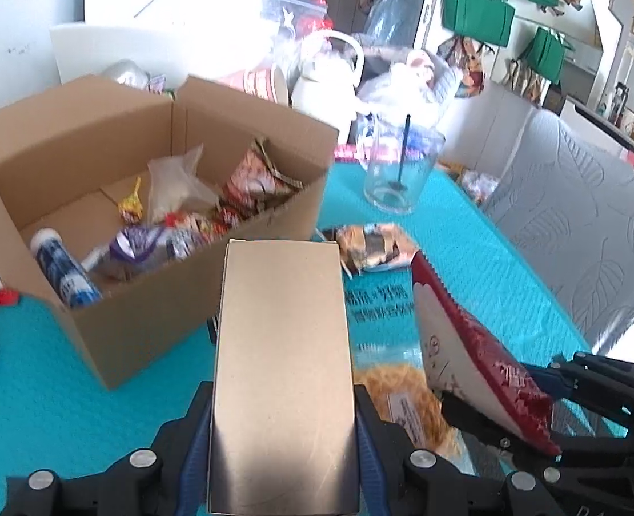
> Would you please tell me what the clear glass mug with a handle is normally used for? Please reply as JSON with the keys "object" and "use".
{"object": "clear glass mug", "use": "holding drinks"}
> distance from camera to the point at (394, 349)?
approx. 9.7 inches
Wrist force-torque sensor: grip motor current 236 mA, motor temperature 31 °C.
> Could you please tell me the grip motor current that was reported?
It was 236 mA.
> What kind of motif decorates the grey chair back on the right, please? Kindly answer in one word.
Leaves
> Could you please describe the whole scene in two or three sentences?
A table with a bright teal covering holds an open cardboard box with several packets and other small items inside. Black gripper parts reach in from the bottom, near a plain upright box, a red and white packet and other packaged food. Behind them are a clear glass mug, a white kettle-like container and assorted clutter, with a grey chair to the right.
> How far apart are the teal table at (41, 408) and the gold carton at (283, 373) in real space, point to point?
approx. 7.7 inches
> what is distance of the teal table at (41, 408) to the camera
approx. 6.5 inches
